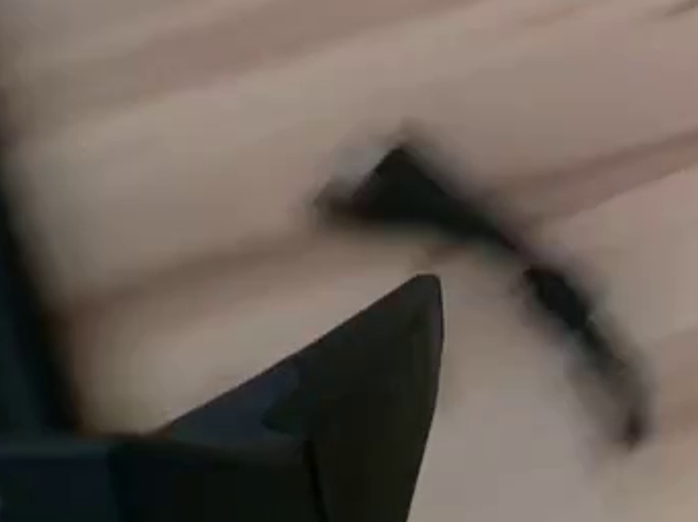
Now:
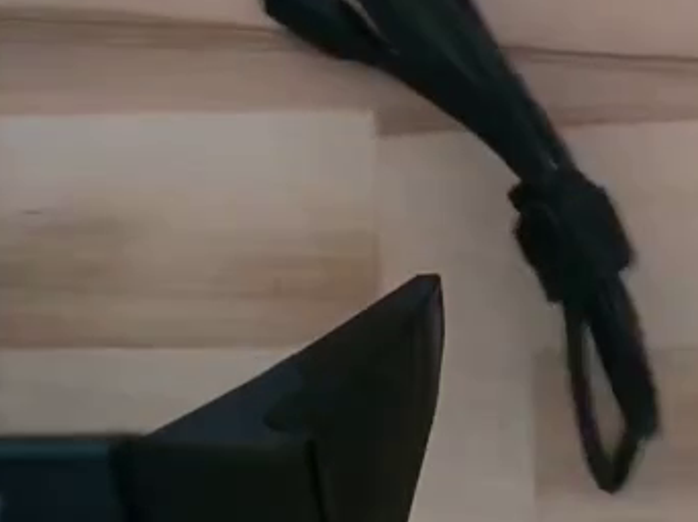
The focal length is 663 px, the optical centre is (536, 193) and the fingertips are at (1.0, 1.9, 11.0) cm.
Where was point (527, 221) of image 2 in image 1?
[546, 290]
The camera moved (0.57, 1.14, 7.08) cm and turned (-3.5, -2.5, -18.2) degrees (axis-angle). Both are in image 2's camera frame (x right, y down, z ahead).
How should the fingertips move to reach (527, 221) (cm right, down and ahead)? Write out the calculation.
Match in image 1: (546, 290)
Lens distortion: small
Corrected for the turn = (546, 290) rotated by (3.5, 2.5, 18.2) degrees = (550, 252)
Disparity in y = 252 - 221 = 31 px
Pixels from centre = 252 - 193 = 59 px
Depth = (focal length · move down - pixels from centre · move ahead) / disparity = (663 · 1.14 - 59 · 7.08) / 31 = (755.82 - 417.72) / 31 = 338.1 / 31 = 10.9 cm
Right of the camera = (x - centre x) · depth / focal length = (527 - 536) · 10.9 / 663 = -0.1 cm
Down from the camera = (y - centre y) · depth / focal length = (221 - 193) · 10.9 / 663 = 0.5 cm
From the fingertips = (right, down, depth) - fingertips = (-0.1, 0.5, 10.9) - (1.0, 1.9, 11.0) = (-1.1, -1.4, -0.1) cm
Would closing now pinch that exact spot? maybe
